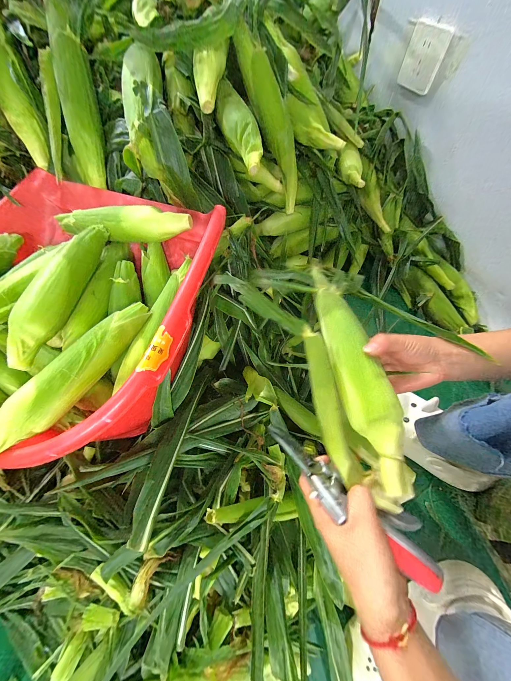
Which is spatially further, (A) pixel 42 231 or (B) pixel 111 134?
(A) pixel 42 231

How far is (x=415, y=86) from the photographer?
1.819 ft

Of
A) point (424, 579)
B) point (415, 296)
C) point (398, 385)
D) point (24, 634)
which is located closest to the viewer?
point (424, 579)

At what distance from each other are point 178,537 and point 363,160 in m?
0.85

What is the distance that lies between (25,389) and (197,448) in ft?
0.78

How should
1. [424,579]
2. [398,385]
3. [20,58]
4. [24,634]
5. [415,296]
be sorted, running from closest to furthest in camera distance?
[424,579] < [398,385] < [24,634] < [20,58] < [415,296]

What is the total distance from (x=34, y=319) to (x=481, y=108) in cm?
82.2

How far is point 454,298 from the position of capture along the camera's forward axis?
0.58m

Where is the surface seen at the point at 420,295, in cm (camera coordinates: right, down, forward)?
(40.3, -10.9, 57.5)

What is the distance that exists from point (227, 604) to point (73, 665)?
0.738 ft

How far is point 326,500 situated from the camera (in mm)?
238

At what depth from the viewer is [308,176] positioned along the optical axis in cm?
54.6

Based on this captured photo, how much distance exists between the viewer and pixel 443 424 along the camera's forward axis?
0.973 feet

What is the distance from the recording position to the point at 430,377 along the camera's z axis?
0.29 m

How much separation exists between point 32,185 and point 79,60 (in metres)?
0.22

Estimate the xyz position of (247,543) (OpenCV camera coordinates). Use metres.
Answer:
(-0.012, 0.303, 0.351)

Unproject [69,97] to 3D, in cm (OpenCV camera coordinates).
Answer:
(-30.9, -40.4, 39.1)

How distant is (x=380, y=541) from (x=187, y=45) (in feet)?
2.33

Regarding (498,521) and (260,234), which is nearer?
(498,521)

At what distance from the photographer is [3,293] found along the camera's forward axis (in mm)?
331

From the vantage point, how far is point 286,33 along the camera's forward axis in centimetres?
49.3

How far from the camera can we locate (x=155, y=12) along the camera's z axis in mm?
423

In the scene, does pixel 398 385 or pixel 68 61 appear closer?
pixel 398 385
